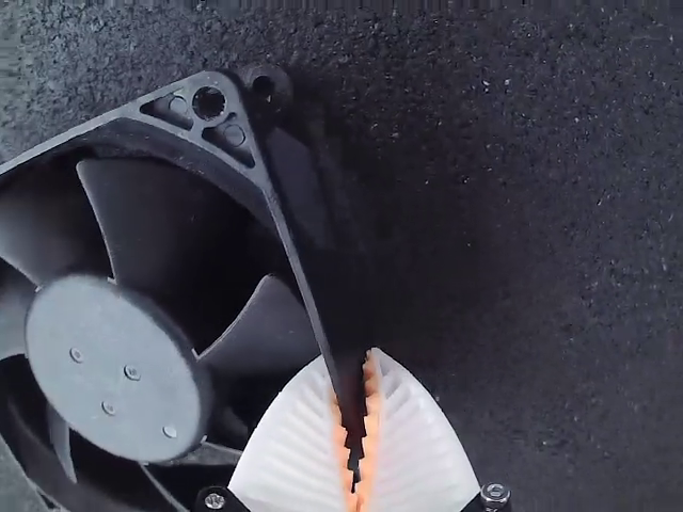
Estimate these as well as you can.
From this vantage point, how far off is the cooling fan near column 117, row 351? About 4.0 in.
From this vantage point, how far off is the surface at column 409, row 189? About 4.5 in.
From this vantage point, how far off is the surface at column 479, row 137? About 4.3 in.
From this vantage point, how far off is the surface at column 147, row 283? About 3.9 in.
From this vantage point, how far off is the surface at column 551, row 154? About 4.3 in.
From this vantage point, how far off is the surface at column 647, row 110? About 4.0 in.
